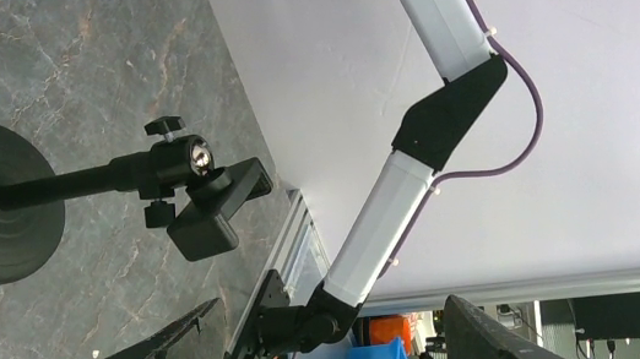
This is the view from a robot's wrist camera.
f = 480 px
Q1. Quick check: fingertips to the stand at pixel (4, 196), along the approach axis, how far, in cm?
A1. Roughly 13.8 centimeters ahead of the tips.

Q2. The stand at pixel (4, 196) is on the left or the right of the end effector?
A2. Going by the photo, left.

